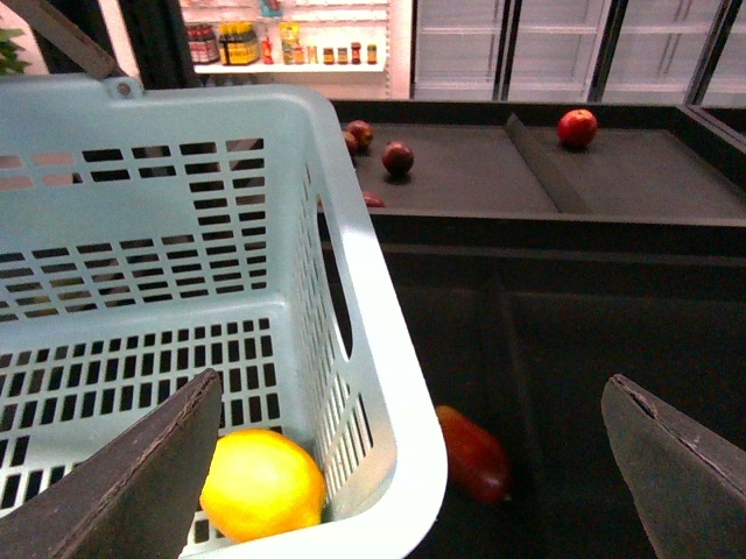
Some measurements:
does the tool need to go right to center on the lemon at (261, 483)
nope

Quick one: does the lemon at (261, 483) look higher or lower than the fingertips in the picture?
lower

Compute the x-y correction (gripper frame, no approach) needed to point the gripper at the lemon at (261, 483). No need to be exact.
7 centimeters to the left, 16 centimeters down

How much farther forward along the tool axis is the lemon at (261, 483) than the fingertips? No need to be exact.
roughly 10 centimeters

